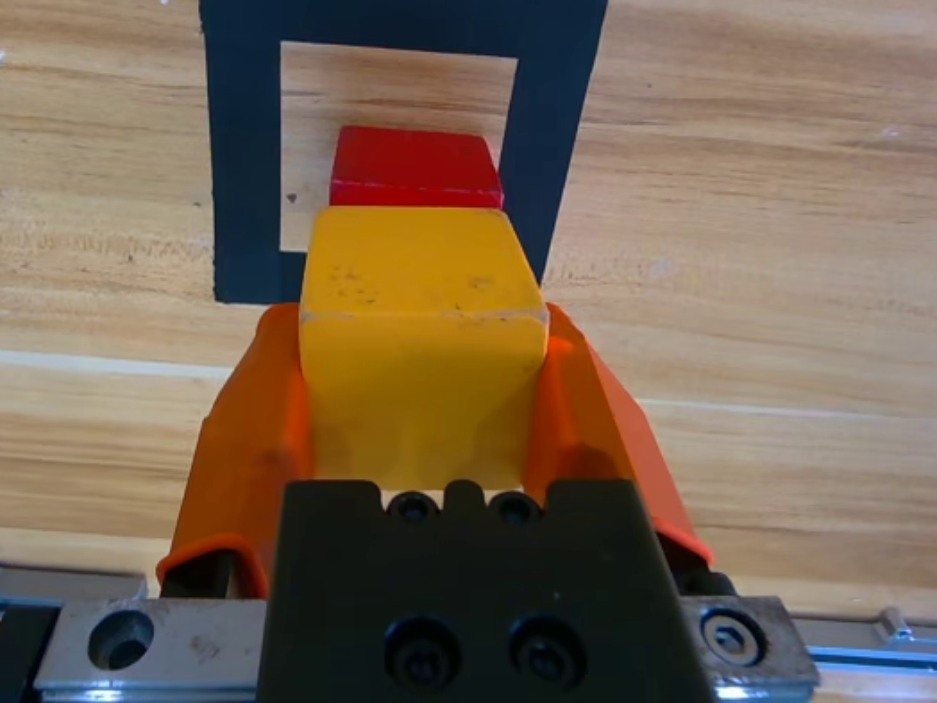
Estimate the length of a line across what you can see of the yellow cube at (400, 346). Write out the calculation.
True span ~ 4.1 cm
Edge pixels: (300, 345), (544, 349)
Span in pixels = sqrt((544 - 300)**2 + (349 - 345)**2) = 244 px
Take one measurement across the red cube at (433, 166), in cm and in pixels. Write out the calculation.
True span ~ 3.9 cm
Edge pixels: (335, 165), (495, 168)
Span in pixels = sqrt((495 - 335)**2 + (168 - 165)**2) = 160 px
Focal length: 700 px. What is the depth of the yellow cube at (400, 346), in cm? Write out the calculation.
Depth = focal length * true span / span in pixels = 700 * 4.1 / 244 = 11.8 cm
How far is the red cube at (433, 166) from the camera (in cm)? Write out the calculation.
Depth = focal length * true span / span in pixels = 700 * 3.9 / 160 = 17.1 cm
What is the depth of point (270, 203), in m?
0.206
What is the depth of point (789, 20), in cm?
17.7
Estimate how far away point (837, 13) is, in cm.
17.6
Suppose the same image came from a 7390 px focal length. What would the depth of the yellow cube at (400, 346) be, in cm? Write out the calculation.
Depth = focal length * true span / span in pixels = 7390 * 4.1 / 244 = 124.2 cm
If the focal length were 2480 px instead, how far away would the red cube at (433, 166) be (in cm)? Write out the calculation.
Depth = focal length * true span / span in pixels = 2480 * 3.9 / 160 = 60.5 cm
